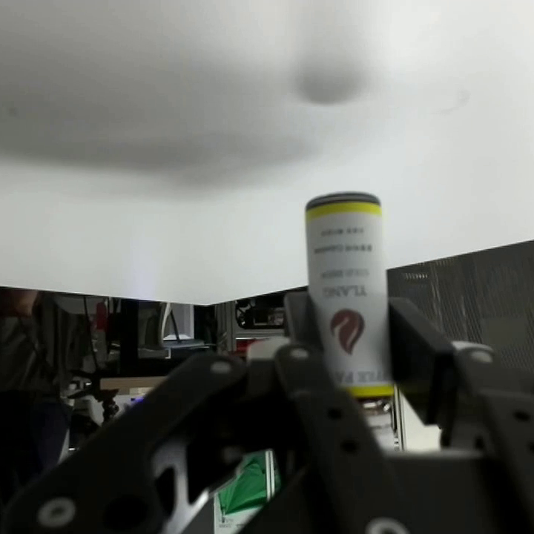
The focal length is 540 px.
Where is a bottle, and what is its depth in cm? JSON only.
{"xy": [348, 297], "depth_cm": 15.7}
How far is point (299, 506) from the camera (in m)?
0.082
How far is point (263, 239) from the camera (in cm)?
30.0
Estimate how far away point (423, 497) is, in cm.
8.6
